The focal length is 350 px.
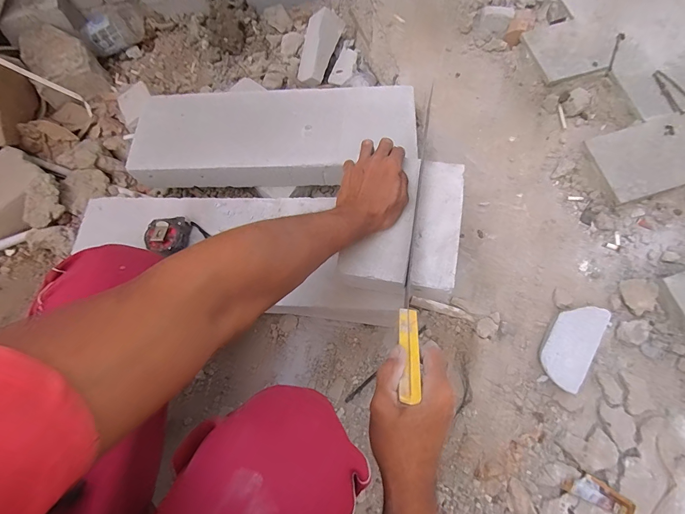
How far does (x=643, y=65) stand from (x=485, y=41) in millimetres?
330

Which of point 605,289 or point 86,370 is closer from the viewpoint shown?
point 86,370

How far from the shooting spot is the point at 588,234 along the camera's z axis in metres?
0.692

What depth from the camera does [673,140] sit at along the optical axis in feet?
2.297

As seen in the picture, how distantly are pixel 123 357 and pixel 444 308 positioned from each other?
1.894ft

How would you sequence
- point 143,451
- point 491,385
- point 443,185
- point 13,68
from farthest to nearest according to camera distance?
point 13,68, point 491,385, point 443,185, point 143,451

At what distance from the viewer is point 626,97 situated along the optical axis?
0.742m

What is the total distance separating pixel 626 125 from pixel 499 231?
36.0 centimetres

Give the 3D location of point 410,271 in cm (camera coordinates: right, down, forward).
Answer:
(9.2, 2.0, 48.1)

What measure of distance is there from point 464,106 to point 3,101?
105.9 cm

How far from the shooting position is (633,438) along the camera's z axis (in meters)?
0.580

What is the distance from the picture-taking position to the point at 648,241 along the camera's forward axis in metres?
0.681

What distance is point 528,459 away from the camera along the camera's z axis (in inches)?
22.59

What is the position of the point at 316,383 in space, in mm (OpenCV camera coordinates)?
(-47, 231, 648)

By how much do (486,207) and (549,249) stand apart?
0.144m

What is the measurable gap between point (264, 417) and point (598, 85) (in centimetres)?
94.6

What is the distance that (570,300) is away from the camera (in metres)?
0.654

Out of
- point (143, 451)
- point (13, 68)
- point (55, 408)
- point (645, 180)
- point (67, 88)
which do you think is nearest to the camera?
point (55, 408)

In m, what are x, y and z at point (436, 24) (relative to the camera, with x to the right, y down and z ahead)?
(0.230, -0.568, 0.864)

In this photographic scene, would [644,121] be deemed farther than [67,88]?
No

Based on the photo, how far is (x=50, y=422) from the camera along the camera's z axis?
0.160 m

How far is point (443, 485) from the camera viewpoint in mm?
565
